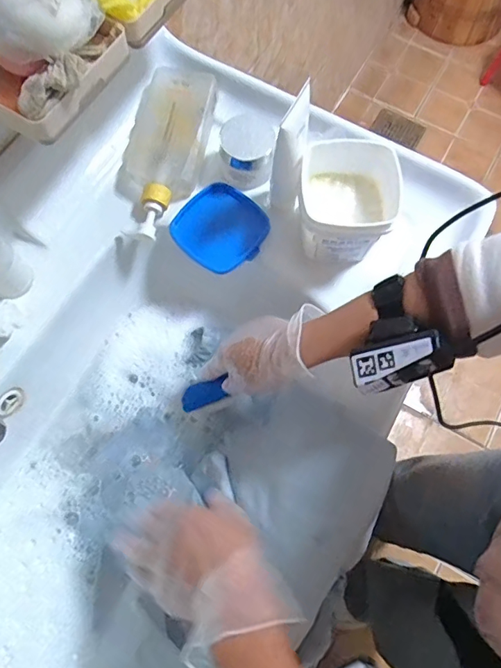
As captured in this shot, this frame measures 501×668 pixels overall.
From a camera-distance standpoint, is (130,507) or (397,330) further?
(130,507)

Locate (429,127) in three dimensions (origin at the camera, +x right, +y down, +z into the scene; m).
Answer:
(0.593, -0.685, 1.564)

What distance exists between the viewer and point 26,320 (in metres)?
0.51

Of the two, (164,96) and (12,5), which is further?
(164,96)

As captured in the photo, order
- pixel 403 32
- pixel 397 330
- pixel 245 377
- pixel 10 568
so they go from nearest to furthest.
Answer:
1. pixel 397 330
2. pixel 245 377
3. pixel 10 568
4. pixel 403 32

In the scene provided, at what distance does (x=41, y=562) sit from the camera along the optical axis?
0.52m

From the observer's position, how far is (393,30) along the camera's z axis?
1556 millimetres

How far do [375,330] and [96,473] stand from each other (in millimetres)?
360

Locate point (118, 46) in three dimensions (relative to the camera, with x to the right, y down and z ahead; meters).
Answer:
(-0.117, -0.255, 0.421)

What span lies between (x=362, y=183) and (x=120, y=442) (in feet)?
1.29

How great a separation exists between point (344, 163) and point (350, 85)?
1307 mm

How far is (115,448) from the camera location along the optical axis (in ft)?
1.81

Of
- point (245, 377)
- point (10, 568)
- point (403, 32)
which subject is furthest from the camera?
point (403, 32)

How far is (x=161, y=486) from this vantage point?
53.5 cm

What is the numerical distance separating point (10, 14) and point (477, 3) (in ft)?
5.29

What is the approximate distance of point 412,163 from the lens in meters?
0.52

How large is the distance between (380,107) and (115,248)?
1.38m

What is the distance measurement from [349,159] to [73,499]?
46.7cm

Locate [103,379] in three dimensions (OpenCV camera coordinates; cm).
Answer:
(-17.7, 5.4, 58.1)

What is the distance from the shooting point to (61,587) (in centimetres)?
51.1

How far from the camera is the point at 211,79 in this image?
54.2cm

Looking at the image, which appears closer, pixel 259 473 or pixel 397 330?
pixel 397 330

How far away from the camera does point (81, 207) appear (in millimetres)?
541
